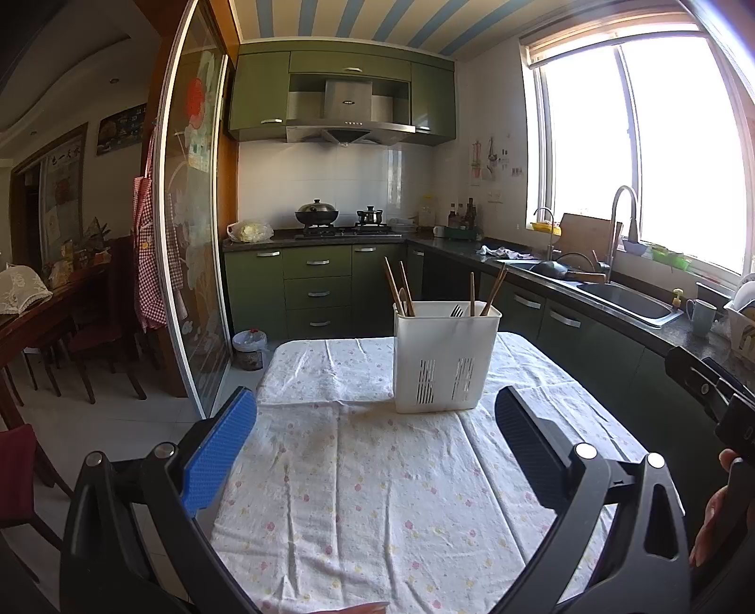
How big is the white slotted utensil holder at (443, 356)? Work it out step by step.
Real size ≈ 16.5 cm
Edges: (446, 410), (447, 302)
Size in the image = √((447 - 446)² + (410 - 302)²) = 108 px
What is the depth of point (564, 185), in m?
1.336
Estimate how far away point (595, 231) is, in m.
1.083
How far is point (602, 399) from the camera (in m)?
0.626
